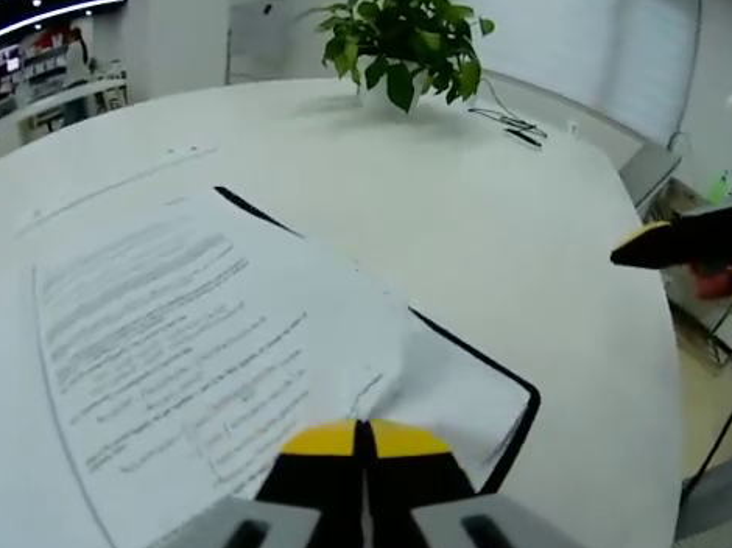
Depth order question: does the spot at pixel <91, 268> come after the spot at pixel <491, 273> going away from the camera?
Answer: No
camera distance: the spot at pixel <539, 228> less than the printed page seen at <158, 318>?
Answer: No
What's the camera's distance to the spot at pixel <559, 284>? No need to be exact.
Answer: Roughly 248 millimeters
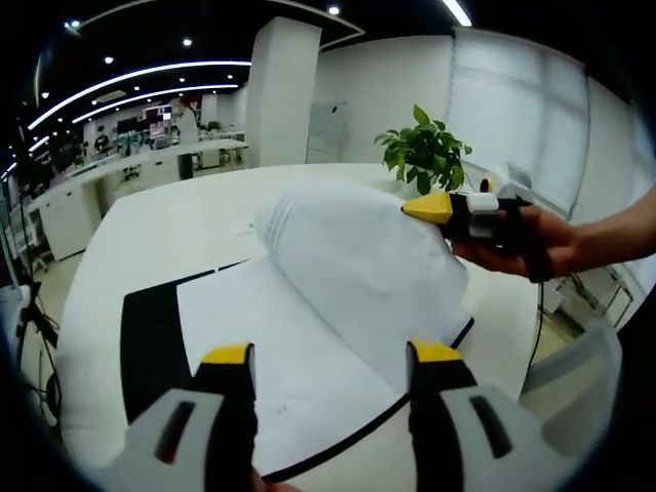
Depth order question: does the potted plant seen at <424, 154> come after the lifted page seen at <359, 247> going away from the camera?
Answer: Yes
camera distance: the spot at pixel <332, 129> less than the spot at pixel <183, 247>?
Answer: No
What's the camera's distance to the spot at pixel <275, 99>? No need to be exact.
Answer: Roughly 2215 millimeters
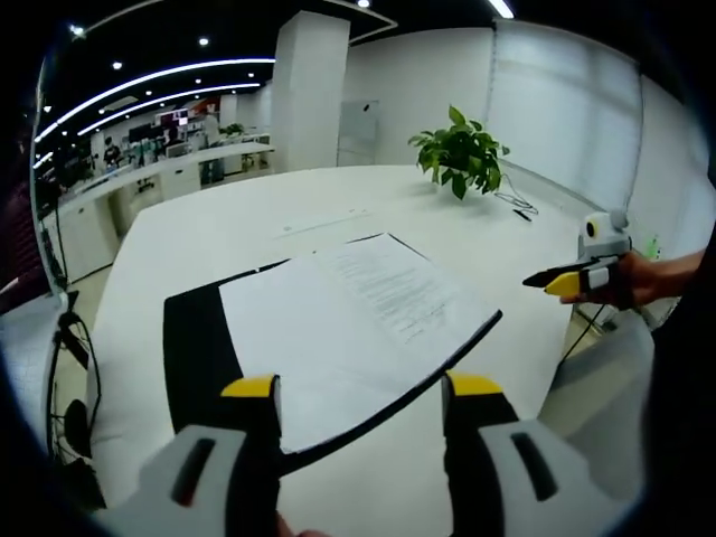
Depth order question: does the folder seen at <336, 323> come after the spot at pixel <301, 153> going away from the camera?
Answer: No
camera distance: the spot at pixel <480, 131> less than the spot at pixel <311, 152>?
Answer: Yes
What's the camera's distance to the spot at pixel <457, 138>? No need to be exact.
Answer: Roughly 761 millimeters
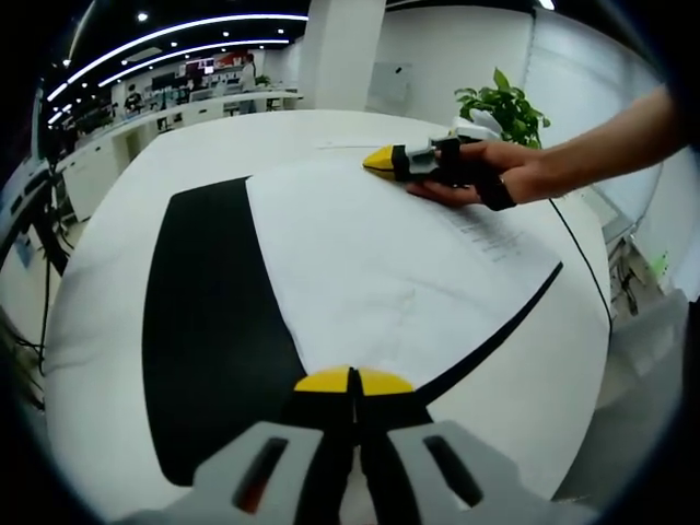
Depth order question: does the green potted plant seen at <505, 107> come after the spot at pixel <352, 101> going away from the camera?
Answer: No
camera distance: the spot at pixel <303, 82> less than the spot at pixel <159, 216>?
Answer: No
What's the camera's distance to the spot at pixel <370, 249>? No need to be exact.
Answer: Roughly 199 millimeters
